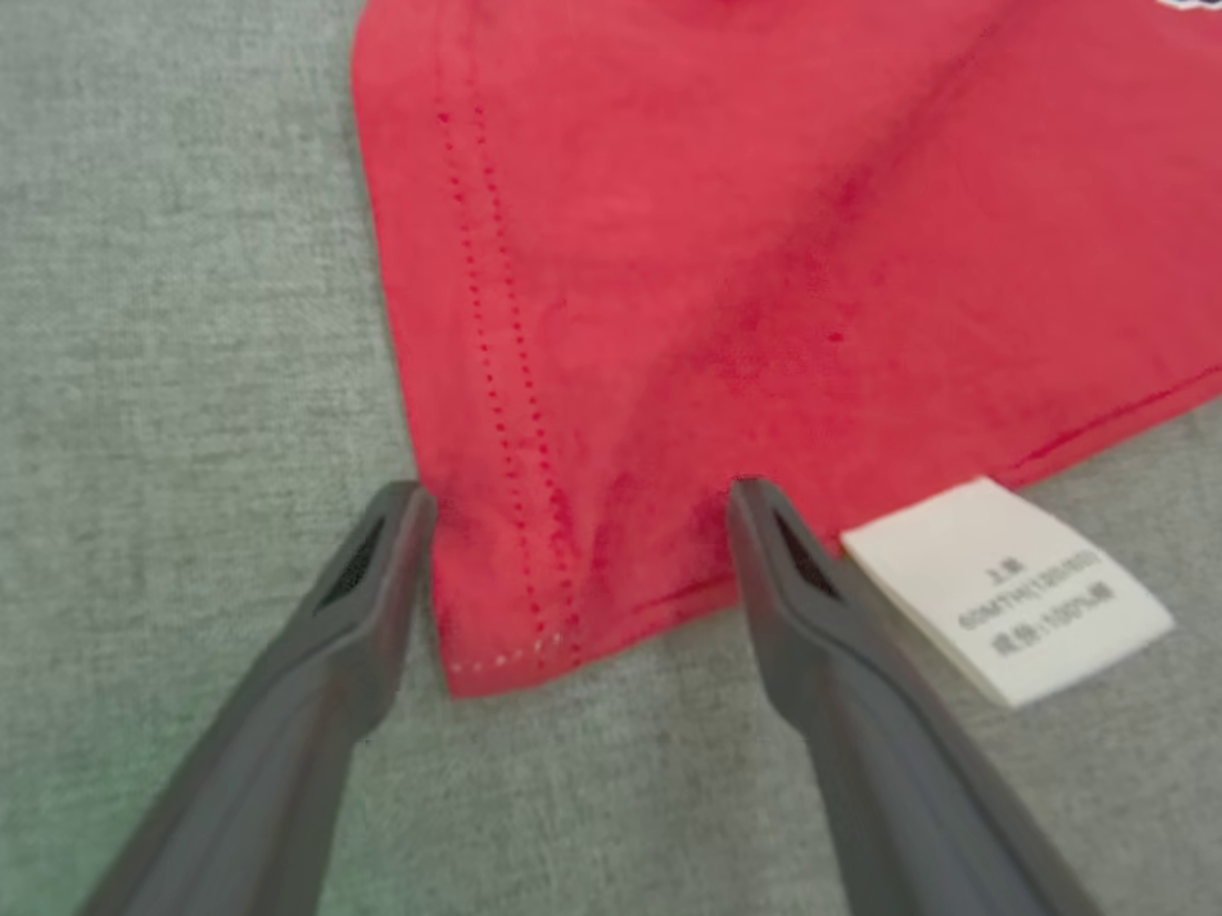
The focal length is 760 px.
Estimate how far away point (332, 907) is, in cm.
8.1
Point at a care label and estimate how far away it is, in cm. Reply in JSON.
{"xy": [1005, 595], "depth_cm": 9.2}
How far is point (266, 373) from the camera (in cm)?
9.6
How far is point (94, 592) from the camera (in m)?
0.08
